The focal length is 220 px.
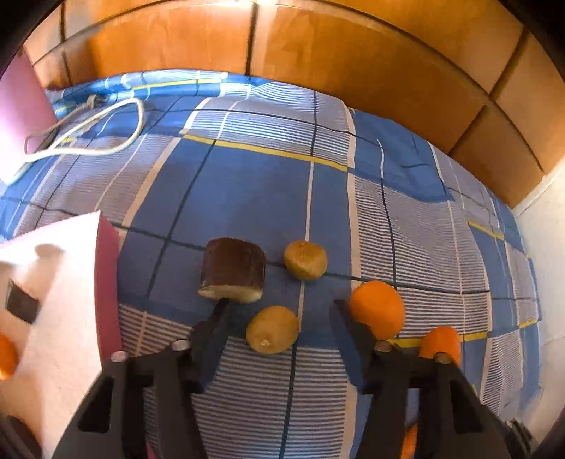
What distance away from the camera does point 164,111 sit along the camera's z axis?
194 mm

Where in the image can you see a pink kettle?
(20, 116)

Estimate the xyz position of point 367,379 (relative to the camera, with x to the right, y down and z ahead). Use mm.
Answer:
(30, 46, 60)

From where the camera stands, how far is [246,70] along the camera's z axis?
0.777 ft

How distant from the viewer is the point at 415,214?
0.633 feet

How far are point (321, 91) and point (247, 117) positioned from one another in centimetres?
14.5

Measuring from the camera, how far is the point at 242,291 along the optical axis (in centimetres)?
10.7

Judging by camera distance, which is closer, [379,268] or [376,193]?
[379,268]

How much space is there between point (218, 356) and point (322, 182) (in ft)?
0.522

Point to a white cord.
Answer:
(89,134)

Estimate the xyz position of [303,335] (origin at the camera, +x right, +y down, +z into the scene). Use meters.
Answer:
(0.014, 0.054, 0.124)

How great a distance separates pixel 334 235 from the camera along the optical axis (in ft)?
0.535

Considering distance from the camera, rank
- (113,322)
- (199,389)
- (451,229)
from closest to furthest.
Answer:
(199,389) → (113,322) → (451,229)

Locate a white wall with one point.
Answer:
[544,219]

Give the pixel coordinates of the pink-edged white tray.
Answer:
(67, 299)

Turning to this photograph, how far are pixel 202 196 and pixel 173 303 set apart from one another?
0.083 meters

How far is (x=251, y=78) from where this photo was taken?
24.2 centimetres

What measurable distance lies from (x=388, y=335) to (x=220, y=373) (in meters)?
0.101

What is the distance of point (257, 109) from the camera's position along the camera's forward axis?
0.207m

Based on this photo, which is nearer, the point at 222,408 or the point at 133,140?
the point at 222,408

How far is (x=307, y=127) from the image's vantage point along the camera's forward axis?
202mm
